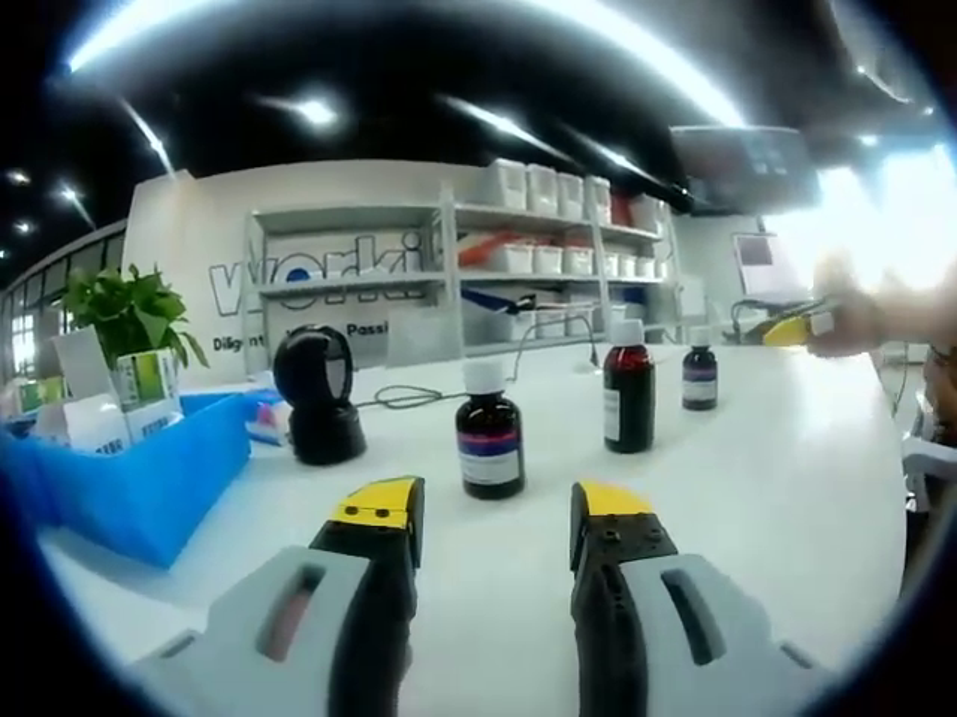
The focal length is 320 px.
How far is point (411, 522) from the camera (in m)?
0.087
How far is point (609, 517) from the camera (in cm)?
8.3
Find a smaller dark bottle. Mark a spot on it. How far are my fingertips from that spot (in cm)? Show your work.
Where the fingertips would meet: at (481, 476), depth ≈ 12.4 cm
Smaller dark bottle: at (486, 418), depth ≈ 20.0 cm
Ahead = object depth - fingertip depth = 20.0 - 12.4 = 7.6 cm
Right of the fingertips ≈ 0.2 cm
Down from the fingertips ≈ -0.9 cm
Total distance = √(ahead² + right² + down²) = √(7.6² + 0.2² + (-0.9)²) = 7.7 cm
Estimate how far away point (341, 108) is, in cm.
156.3
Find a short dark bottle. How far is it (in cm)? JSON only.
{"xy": [699, 366], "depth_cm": 30.9}
